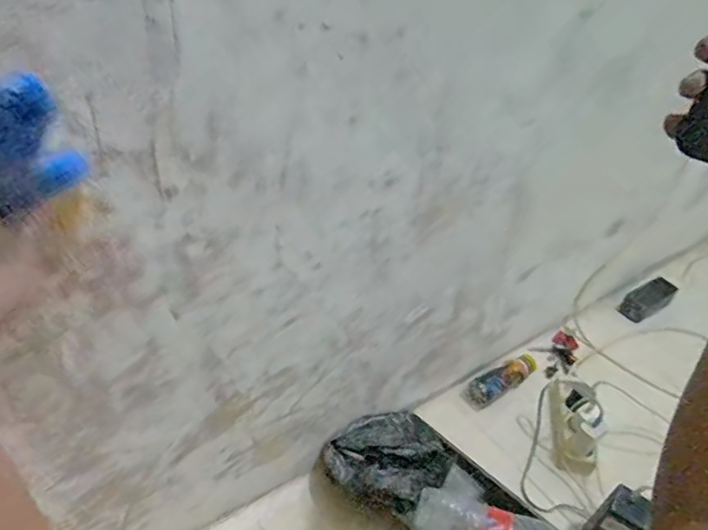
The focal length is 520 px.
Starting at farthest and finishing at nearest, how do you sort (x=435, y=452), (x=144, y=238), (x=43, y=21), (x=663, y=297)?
(x=663, y=297)
(x=435, y=452)
(x=144, y=238)
(x=43, y=21)

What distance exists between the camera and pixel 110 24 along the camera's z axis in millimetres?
351

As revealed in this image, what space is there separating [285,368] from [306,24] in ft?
1.33

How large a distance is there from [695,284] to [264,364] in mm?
931

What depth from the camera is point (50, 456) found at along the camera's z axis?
0.50 metres

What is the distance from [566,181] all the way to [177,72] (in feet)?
2.71

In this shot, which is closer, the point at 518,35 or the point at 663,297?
the point at 518,35

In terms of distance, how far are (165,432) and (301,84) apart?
42.1cm

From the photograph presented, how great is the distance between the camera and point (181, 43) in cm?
37.8

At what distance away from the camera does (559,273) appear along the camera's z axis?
1.17m

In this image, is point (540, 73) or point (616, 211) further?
point (616, 211)

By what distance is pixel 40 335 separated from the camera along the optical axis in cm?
43.2

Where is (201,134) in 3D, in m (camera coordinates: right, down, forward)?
(-0.118, -0.099, 0.424)

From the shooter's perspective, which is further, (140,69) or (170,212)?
(170,212)

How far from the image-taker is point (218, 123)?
425mm

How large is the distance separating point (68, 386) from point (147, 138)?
24.7 centimetres

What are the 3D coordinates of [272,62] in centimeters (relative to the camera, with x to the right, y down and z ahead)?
(-6.2, -15.3, 42.3)

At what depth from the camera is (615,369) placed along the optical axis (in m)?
1.06

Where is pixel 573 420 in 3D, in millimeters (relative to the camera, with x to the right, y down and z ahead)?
(383, 272, 874)

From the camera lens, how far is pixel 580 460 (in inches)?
33.34

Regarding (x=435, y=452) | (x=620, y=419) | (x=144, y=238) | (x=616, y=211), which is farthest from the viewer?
(x=616, y=211)

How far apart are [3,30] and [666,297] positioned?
3.964ft

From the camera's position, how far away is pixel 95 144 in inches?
14.91
